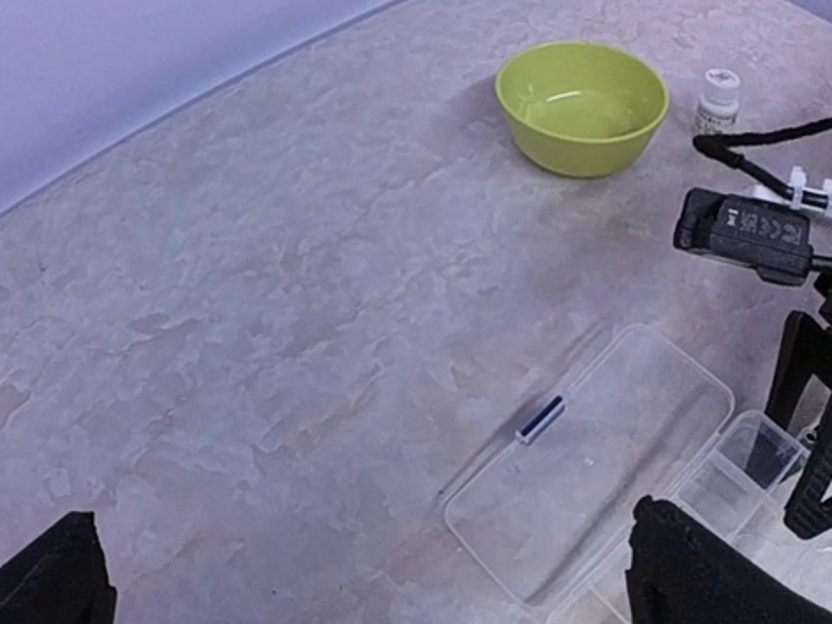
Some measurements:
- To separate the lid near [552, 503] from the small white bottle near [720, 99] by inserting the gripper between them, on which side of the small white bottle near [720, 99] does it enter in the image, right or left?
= left
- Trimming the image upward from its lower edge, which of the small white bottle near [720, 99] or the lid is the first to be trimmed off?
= the lid
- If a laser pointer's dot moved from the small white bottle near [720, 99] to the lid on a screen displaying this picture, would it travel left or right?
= left
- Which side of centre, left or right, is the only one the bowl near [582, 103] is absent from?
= left
